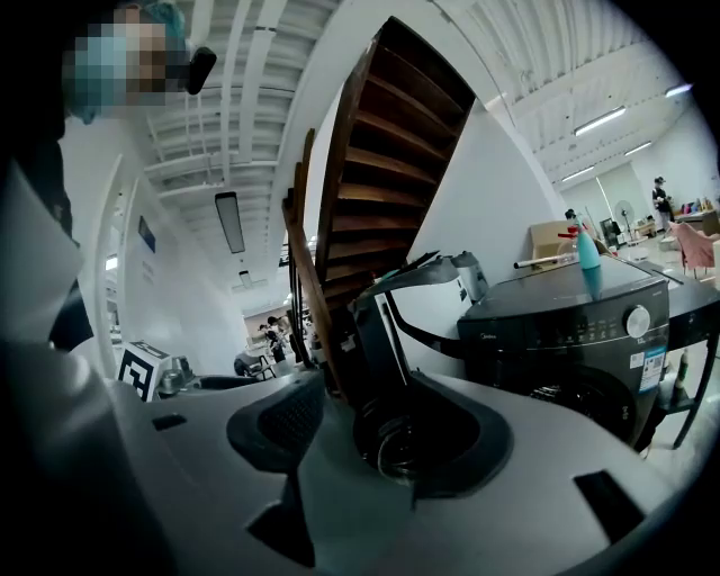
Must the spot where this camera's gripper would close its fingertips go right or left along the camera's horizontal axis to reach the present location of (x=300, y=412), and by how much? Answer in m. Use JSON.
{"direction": "left", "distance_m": 0.026}

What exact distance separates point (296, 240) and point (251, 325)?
358.5cm

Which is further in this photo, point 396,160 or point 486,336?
point 396,160

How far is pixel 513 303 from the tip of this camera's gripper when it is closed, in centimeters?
57.4

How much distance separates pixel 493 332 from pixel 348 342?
67.10 inches

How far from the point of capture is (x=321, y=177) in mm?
1391

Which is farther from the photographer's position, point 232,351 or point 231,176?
point 232,351

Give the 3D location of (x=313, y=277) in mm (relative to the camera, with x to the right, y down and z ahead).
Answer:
(-478, -115, 1606)

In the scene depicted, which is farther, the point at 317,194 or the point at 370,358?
the point at 317,194

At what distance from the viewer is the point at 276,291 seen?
4.06 m

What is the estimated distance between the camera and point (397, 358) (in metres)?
0.88

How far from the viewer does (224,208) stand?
4.208ft

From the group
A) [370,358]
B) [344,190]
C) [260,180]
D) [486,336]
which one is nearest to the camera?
[486,336]

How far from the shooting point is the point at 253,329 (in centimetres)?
397.2

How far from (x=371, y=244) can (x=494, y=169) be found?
147.7cm

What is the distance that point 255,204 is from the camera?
5.993 feet

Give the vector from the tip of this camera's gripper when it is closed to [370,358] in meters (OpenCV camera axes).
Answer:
(0.060, 0.395, 0.944)

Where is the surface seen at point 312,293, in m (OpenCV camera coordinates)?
(-0.484, 0.038, 1.590)

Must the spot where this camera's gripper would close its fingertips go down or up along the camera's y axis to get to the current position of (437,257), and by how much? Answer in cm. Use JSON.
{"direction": "up", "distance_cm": 23.9}

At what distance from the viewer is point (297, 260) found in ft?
5.30

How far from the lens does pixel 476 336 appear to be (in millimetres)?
450

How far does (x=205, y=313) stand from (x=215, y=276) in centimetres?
111.2

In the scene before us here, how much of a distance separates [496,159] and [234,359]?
4287mm

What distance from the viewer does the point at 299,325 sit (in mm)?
2827

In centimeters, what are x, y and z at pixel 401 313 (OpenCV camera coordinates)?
(19.2, 12.1, 82.9)

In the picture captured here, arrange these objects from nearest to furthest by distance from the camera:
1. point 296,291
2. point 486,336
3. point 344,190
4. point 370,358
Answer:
point 486,336 → point 370,358 → point 344,190 → point 296,291

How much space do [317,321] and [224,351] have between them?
1.73 metres
